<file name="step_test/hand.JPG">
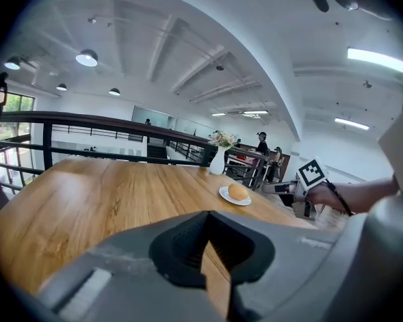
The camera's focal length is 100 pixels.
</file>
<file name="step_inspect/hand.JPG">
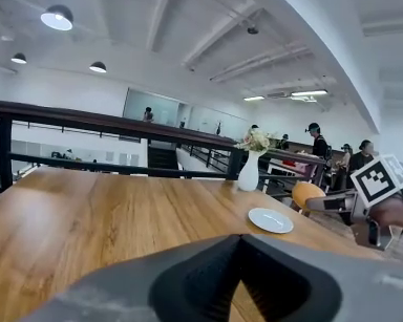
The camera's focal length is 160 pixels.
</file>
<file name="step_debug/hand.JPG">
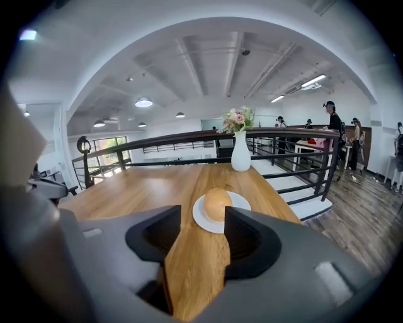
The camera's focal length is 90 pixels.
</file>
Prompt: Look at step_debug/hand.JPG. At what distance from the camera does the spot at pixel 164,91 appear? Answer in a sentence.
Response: The estimated depth of the spot at pixel 164,91 from the camera is 3.96 m.

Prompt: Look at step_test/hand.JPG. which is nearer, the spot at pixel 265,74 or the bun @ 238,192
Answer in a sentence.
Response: Between the spot at pixel 265,74 and the bun @ 238,192, the one closer to the camera is the bun @ 238,192.

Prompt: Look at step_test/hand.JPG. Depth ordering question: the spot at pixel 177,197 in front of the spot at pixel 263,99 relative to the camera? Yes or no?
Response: yes

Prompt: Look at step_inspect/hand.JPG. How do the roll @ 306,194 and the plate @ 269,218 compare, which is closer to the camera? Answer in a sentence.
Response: In the depth comparison of the roll @ 306,194 and the plate @ 269,218, the closer one is the roll.

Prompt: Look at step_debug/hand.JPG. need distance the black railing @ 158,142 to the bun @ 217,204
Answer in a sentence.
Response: A straight line from the black railing @ 158,142 to the bun @ 217,204 would be 0.75 m long.

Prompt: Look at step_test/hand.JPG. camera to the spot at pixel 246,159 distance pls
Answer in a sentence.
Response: The z-distance from the camera to the spot at pixel 246,159 is 2.05 m.

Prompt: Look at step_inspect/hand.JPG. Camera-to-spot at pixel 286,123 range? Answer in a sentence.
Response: In camera coordinates, the spot at pixel 286,123 has a depth of 4.97 m.

